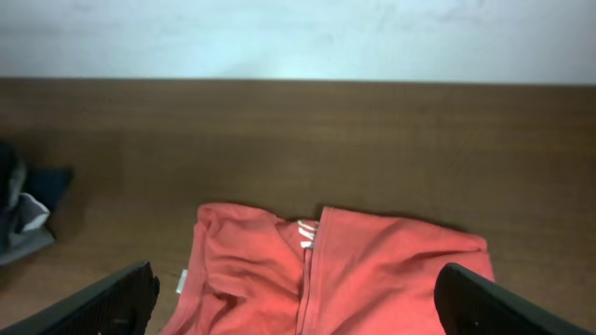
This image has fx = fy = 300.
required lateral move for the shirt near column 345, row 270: Right
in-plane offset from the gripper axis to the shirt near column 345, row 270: Right: 64 mm, down: 218 mm
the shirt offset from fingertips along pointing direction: 233 mm
